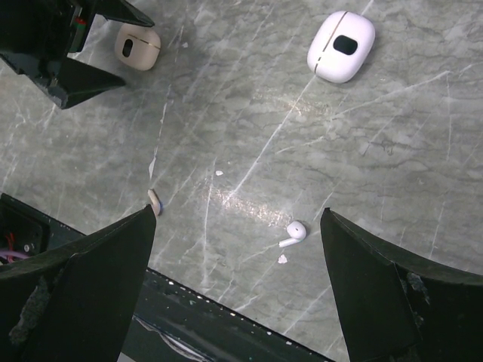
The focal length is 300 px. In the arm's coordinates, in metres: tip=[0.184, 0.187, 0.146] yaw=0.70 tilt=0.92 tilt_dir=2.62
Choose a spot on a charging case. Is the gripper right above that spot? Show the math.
Charging case: at (343, 41)
Going straight down, the gripper lands at: (304, 194)
Offset right in the picture ≈ 0.037 m
Offset up in the picture ≈ 0.123 m
Picture right, in the arm's axes = (cos(yaw), sin(yaw)) = (cos(0.70), sin(0.70)) = (0.765, 0.644)
Picture up, in the arm's axes = (-sin(yaw), cos(yaw)) = (-0.644, 0.765)
Move = offset right * picture right + offset up * picture up = 0.037 * (0.765, 0.644) + 0.123 * (-0.644, 0.765) = (-0.051, 0.118) m
Goal = tip + move = (0.184, 0.187) + (-0.051, 0.118) = (0.133, 0.305) m
Length of the move = sqrt((-0.051)^2 + 0.118^2) = 0.129 m
Lined up (within 0.02 m)? 0.129 >= 0.02, so no
